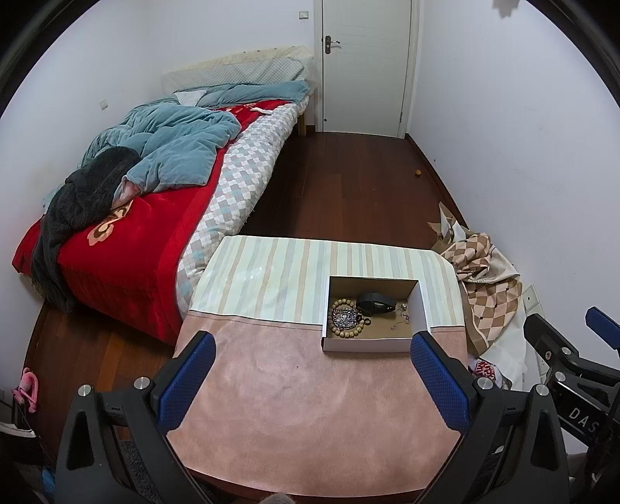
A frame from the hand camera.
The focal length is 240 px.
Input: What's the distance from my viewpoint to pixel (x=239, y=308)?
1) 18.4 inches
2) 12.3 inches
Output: 1
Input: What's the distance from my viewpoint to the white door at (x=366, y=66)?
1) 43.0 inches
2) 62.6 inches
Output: 2
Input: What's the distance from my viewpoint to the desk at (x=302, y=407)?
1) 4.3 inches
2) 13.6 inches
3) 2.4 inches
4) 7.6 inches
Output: 2
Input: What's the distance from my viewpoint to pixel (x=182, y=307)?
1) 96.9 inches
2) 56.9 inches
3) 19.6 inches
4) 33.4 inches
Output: 3
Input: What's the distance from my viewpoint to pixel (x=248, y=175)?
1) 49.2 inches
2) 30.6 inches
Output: 2
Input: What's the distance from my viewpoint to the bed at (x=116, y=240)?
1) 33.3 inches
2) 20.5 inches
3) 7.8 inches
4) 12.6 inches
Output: 2
